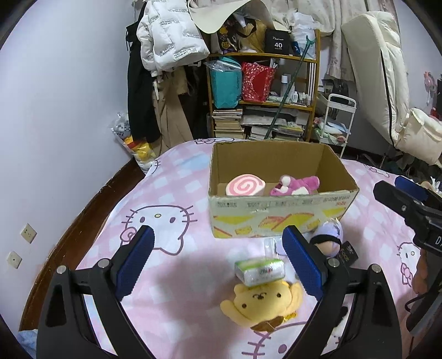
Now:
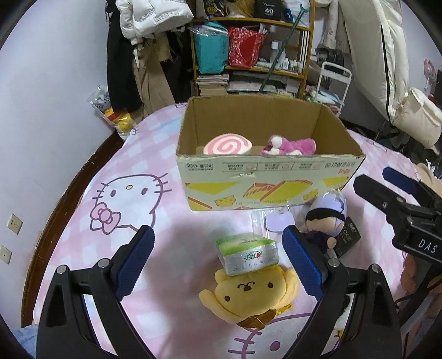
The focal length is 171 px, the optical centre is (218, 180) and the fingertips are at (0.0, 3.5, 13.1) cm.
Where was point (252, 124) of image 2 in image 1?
[266, 165]
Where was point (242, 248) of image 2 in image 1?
[257, 265]
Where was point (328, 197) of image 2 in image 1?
[327, 225]
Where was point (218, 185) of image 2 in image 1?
[239, 218]
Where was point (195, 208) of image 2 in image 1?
[218, 235]
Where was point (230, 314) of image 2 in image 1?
[246, 319]
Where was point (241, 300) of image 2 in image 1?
[255, 306]
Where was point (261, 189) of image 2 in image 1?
[272, 220]
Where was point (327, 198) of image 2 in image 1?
[326, 226]
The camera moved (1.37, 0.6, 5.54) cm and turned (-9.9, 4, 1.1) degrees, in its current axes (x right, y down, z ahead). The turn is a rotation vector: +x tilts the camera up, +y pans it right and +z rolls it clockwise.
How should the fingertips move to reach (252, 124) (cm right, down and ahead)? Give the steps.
Same point in image 1: (266, 165)
Lens distortion: too large to triangulate
Depth ≈ 28.7 cm
Right of the camera ≈ 6.0 cm
Down from the camera ≈ -9.7 cm
Offset = (right, down, depth) - fingertips = (6.0, -9.7, 28.7) - (0.0, 3.5, 13.1) = (6.0, -13.2, 15.6) cm
Between the fingers? no
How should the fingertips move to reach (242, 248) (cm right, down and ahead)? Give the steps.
Same point in image 1: (257, 265)
Lens distortion: too large to triangulate
Depth ≈ 14.7 cm
Right of the camera ≈ 2.1 cm
Down from the camera ≈ 6.3 cm
Offset = (right, down, depth) - fingertips = (2.1, 6.3, 14.7) - (0.0, 3.5, 13.1) = (2.1, 2.8, 1.6) cm
Between the fingers? no
